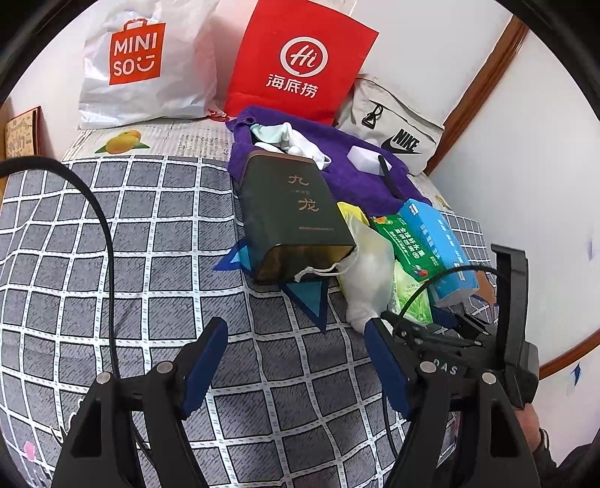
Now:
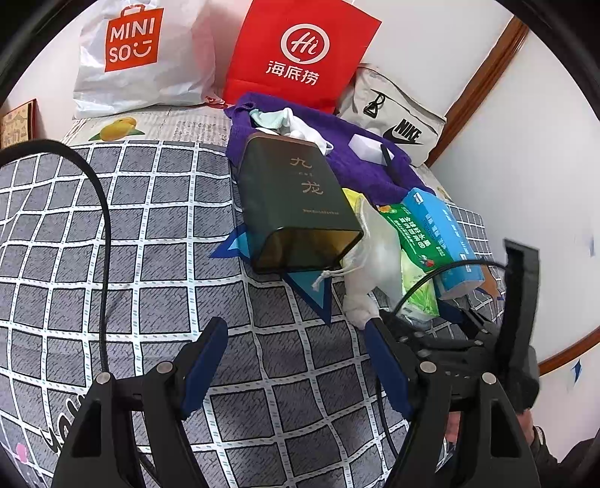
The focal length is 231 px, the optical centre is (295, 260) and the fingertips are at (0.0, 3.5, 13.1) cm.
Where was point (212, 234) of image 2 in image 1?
[216, 248]
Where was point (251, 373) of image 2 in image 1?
[251, 376]
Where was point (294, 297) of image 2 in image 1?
[292, 307]
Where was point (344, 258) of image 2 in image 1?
[338, 270]
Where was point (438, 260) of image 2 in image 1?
[431, 270]
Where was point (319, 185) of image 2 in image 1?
[315, 202]
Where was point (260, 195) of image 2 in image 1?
[259, 212]
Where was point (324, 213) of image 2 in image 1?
[319, 229]
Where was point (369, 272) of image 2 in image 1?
[362, 283]
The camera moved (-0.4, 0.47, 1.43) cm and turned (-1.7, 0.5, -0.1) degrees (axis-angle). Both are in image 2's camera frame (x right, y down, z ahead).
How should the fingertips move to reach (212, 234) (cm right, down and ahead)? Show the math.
In image 1: (216, 248)
Lens distortion: small
With the camera's turn undone = (216, 248) rotated by (1.7, -0.5, 0.1) degrees = (214, 241)
Disparity in y = 241 − 234 = 7 px, too small to triangulate
Estimated depth ≈ 18.8 cm
Right of the camera ≈ -7.1 cm
Down from the camera ≈ -2.3 cm
Offset = (right, down, depth) − fingertips = (-7.1, -2.3, 18.8) − (0.0, 3.5, 13.1) = (-7.1, -5.8, 5.7) cm
Would closing now pinch that exact spot? no
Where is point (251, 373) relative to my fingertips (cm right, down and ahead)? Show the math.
In image 1: (251, 376)
Lens distortion: too large to triangulate
Estimated depth ≈ 13.5 cm
Right of the camera ≈ -2.9 cm
Down from the camera ≈ 7.3 cm
Offset = (right, down, depth) − fingertips = (-2.9, 7.3, 13.5) − (0.0, 3.5, 13.1) = (-2.9, 3.8, 0.4) cm
Would closing now pinch that exact spot? no
